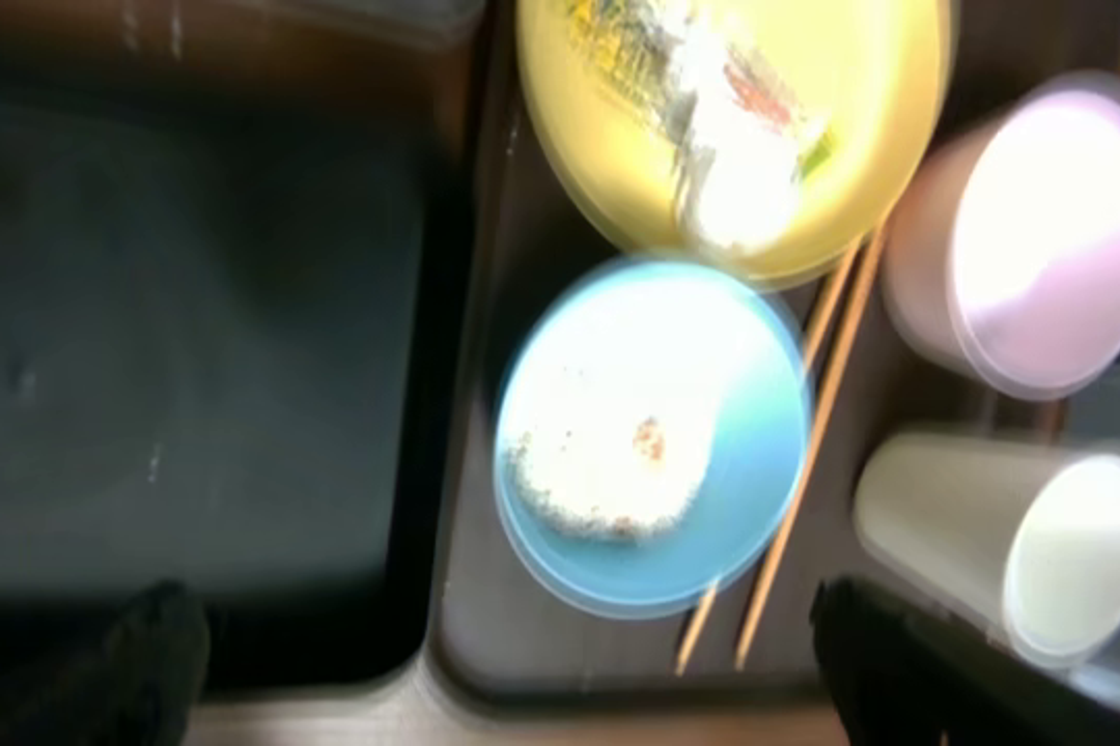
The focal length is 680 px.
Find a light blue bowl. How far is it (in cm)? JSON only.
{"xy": [646, 579], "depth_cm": 26.3}
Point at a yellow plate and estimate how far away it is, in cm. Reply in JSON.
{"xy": [857, 52], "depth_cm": 28.1}
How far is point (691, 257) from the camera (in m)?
0.27
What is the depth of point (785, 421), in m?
0.27
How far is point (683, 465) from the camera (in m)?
0.29
